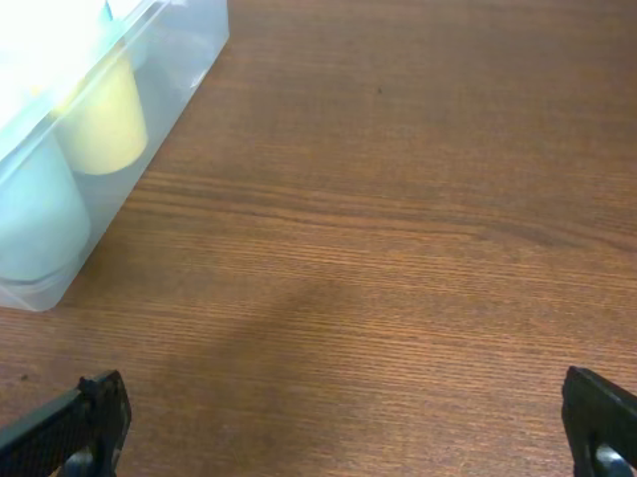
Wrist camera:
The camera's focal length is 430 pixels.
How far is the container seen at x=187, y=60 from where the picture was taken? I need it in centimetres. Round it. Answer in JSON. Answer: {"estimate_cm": 32}
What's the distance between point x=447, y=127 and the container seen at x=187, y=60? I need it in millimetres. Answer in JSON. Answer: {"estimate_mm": 203}
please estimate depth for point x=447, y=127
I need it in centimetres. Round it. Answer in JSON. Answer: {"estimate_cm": 33}
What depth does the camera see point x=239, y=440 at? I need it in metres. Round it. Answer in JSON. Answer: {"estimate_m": 0.20}
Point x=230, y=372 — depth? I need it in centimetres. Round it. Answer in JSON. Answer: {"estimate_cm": 22}
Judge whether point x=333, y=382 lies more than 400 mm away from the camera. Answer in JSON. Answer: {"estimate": false}
